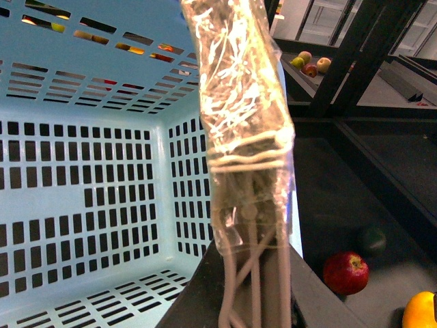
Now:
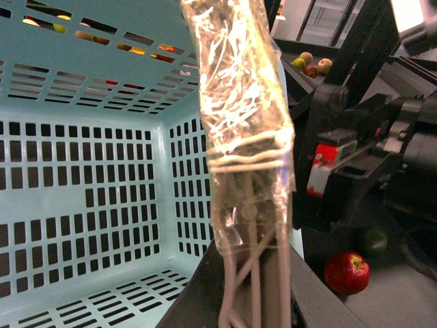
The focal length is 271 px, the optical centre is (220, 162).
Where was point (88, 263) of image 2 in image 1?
[87, 263]
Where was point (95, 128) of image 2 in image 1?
[94, 128]
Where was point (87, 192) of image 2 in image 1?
[86, 192]
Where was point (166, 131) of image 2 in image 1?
[165, 131]
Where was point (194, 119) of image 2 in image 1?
[193, 119]
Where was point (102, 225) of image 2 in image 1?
[100, 225]
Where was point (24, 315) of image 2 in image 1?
[22, 315]
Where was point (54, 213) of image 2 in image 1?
[53, 213]
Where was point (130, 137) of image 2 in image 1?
[129, 137]
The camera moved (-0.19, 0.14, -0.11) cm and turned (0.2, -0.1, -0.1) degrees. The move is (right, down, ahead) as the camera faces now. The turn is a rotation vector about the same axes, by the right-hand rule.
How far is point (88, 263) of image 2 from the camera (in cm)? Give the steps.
In image 1: (87, 263)
Lens distortion: small
Without the rotation = (87, 263) rotated by (-0.2, 0.1, 0.1) degrees = (87, 264)
Parallax in x = 87 - 88 = -1 px, too small to triangulate
Estimated depth: about 29.2 cm
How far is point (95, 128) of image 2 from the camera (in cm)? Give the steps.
In image 1: (94, 128)
Lens distortion: small
Without the rotation = (94, 128) rotated by (-0.2, 0.1, 0.1) degrees = (95, 129)
Parallax in y = 129 - 128 = 1 px, too small to triangulate
Estimated depth: about 31.1 cm
